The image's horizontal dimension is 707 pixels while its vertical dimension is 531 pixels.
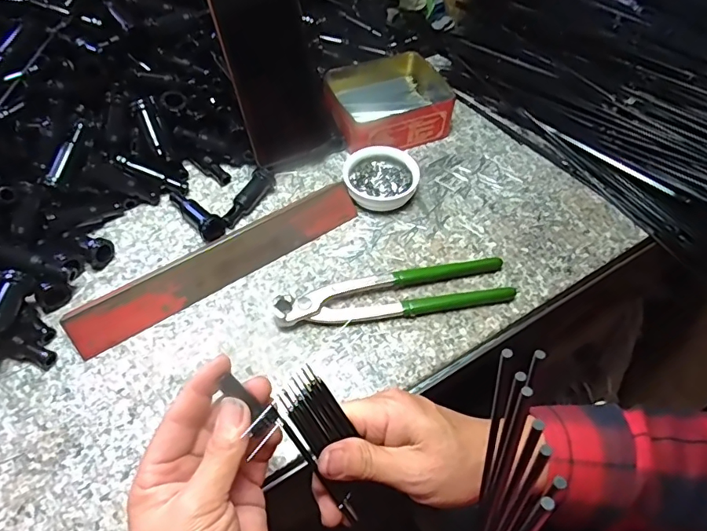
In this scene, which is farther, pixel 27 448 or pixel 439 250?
pixel 439 250

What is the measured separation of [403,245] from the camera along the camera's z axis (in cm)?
45.0

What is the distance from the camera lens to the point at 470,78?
586mm

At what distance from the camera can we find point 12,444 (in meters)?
0.336

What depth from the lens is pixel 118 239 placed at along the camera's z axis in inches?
17.56

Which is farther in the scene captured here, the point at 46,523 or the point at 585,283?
the point at 585,283

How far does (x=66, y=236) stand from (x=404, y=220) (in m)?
0.305

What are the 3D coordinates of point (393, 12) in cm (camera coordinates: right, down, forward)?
(5.5, -35.1, 67.7)

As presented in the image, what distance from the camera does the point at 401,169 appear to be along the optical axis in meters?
0.488

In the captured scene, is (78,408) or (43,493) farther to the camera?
(78,408)

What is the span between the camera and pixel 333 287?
1.337 feet

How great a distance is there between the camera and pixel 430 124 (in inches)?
20.33

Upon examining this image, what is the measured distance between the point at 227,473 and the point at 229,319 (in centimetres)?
17.1

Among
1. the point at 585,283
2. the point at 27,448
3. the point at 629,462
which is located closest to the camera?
the point at 629,462

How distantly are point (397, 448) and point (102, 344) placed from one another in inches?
9.69

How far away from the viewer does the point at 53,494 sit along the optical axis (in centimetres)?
31.9

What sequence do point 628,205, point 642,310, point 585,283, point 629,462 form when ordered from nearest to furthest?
point 629,462 → point 585,283 → point 628,205 → point 642,310

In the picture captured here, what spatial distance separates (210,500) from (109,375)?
18.2 cm

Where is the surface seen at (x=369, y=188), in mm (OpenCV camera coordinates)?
(16, -75, 476)

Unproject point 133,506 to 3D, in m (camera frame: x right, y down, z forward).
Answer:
(-0.111, 0.121, 0.245)

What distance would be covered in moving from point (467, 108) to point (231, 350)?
0.390m

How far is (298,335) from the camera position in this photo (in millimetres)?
392

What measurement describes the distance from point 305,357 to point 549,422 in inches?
7.03
